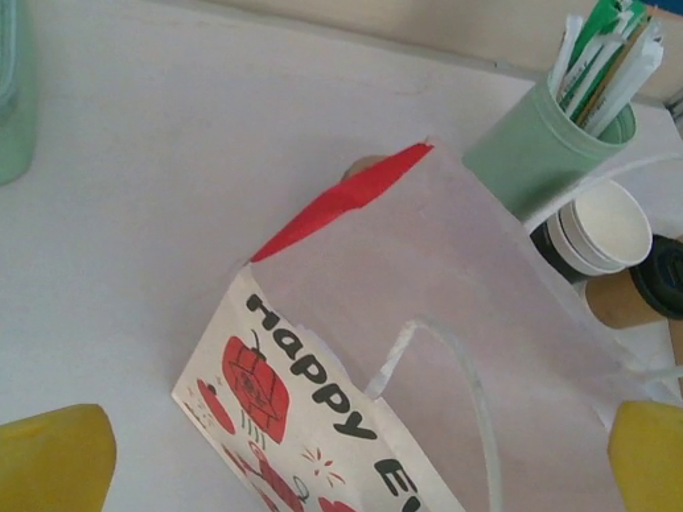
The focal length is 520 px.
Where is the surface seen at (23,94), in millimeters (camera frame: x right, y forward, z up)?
(-241, 390, 122)

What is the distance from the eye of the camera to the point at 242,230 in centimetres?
47.4

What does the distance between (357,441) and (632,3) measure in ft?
1.52

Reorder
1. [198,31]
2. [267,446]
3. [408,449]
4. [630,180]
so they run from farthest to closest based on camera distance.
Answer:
[630,180] → [198,31] → [267,446] → [408,449]

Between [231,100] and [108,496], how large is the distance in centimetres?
36.7

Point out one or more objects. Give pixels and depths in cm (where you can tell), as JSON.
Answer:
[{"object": "paper bag", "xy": [352, 356]}, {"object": "takeout coffee", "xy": [644, 292], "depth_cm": 49.4}]

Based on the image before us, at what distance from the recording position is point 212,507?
1.239 feet

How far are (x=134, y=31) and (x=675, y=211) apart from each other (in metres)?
0.73

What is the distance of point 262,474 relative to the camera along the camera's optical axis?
0.31 metres

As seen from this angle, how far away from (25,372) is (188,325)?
0.12 metres

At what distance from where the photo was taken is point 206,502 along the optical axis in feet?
1.24

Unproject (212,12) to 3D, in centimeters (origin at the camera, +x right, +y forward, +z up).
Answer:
(-14.4, 56.7, 27.1)

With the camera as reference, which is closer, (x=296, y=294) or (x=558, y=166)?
(x=296, y=294)

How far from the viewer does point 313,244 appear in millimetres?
196

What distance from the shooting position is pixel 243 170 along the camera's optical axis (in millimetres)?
499

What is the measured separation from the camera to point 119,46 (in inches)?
19.97

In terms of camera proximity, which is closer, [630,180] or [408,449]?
[408,449]

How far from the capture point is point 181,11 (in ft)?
1.81
